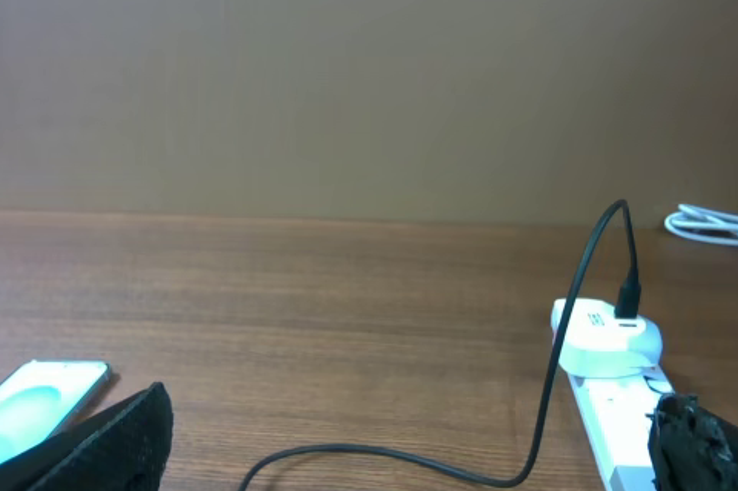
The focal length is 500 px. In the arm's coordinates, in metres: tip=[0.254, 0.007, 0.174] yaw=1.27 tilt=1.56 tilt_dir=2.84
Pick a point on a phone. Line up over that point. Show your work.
Phone: pixel (46, 390)
Spot straight below the gripper: below the image
Error right in the image ≈ -0.252 m
Error up in the image ≈ 0.192 m
Image right, in the arm's axes = (cos(yaw), sin(yaw)) = (cos(1.27), sin(1.27)) = (0.296, 0.955)
Image up, in the arm's axes = (-sin(yaw), cos(yaw)) = (-0.955, 0.296)
Move = error right · image right + error up · image up = -0.252 · (0.296, 0.955) + 0.192 · (-0.955, 0.296) = (-0.258, -0.184) m
New position = tip + move = (0.254, 0.007) + (-0.258, -0.184) = (-0.004, -0.177) m
Distance to move = √((-0.258)² + (-0.184)²) = 0.317 m
Lined up before moving (within 0.02 m)? 0.317 ≥ 0.02, so no
